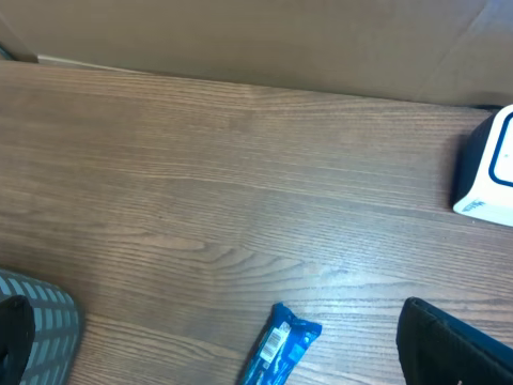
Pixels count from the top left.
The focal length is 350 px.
the white barcode scanner at (x=503, y=187) offset from fingertips along pointing direction (centimeters) = 28.2
the white barcode scanner at (x=503, y=187) lateral side vs the fingertips = right
